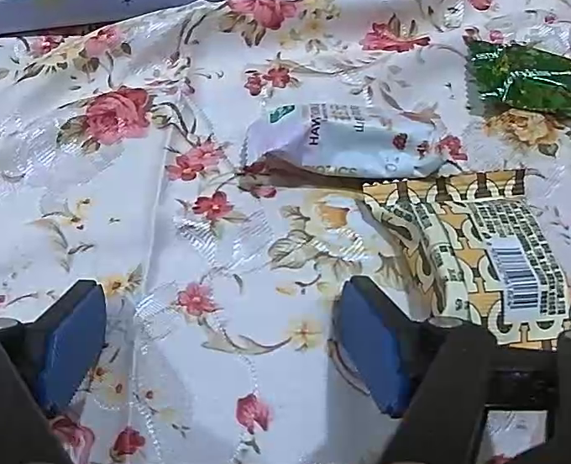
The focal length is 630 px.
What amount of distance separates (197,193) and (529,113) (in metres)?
0.13

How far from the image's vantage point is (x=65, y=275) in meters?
0.17

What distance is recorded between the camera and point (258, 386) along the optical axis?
6.17 inches

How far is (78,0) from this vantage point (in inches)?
8.42

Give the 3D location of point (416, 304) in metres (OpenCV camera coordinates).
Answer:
(0.037, 0.021, 0.172)

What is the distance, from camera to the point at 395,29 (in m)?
0.24

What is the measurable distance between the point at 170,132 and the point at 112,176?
0.03m

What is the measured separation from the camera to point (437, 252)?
0.514ft

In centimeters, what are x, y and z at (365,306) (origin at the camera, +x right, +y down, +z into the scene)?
(1.7, 1.6, 13.1)

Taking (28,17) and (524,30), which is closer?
(28,17)

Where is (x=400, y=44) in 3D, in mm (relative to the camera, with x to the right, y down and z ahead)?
(45, -71, 231)

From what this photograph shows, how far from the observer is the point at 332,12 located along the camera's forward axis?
0.23 meters

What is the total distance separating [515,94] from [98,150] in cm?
14.8

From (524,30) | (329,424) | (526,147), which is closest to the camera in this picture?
(329,424)

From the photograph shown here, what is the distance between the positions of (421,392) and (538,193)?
136 mm

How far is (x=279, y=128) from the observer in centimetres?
19.3

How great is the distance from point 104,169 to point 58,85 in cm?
4.4

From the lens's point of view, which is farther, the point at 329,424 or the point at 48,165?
the point at 48,165

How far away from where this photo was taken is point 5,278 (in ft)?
0.55

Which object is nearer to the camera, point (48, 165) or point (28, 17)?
point (48, 165)

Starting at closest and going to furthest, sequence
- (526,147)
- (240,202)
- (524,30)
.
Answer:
(240,202)
(526,147)
(524,30)

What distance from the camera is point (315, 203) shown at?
0.19 meters

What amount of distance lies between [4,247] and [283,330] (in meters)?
0.09
